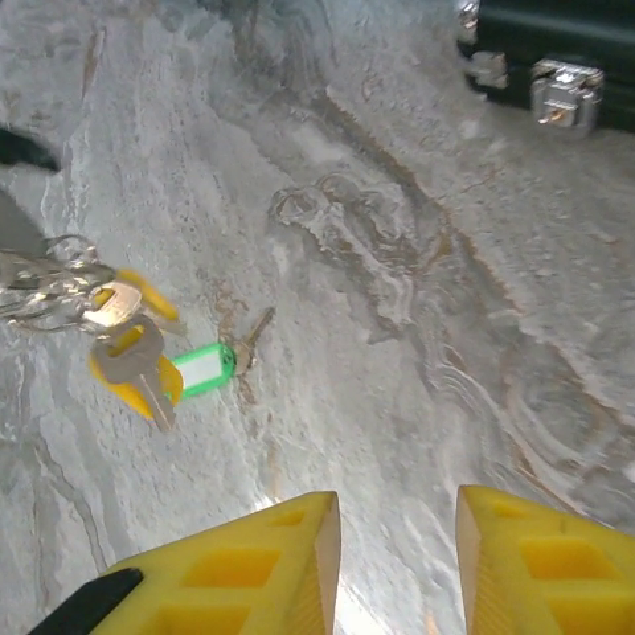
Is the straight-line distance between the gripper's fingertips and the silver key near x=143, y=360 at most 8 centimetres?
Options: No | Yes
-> No
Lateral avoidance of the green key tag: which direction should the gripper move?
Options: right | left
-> right
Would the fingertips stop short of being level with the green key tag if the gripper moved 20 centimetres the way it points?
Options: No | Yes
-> No
